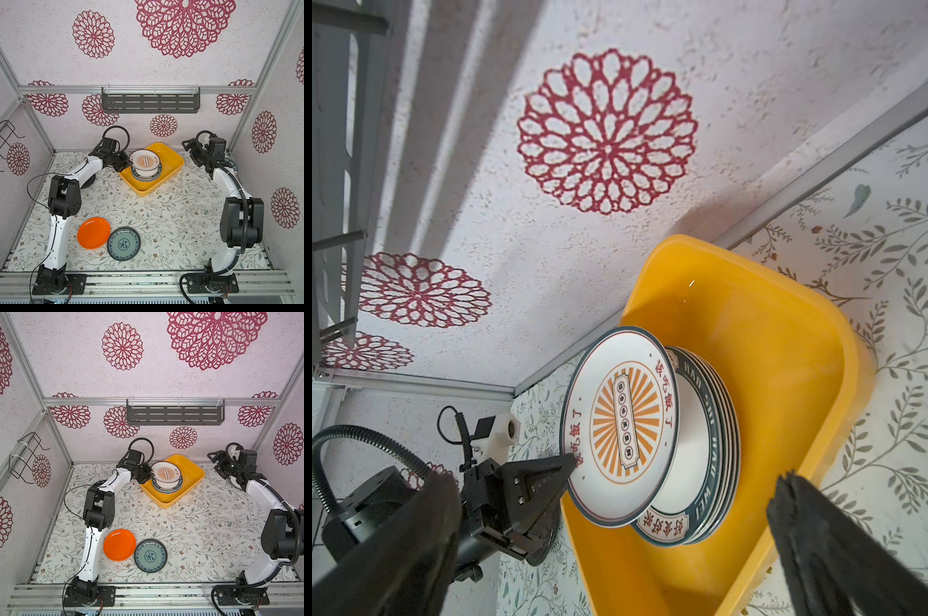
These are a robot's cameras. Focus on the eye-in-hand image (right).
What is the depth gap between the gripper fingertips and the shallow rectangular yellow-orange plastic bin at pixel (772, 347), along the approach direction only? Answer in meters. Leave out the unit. 0.204
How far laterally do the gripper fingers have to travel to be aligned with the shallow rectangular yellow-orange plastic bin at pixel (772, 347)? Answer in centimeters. 14.2 to the right
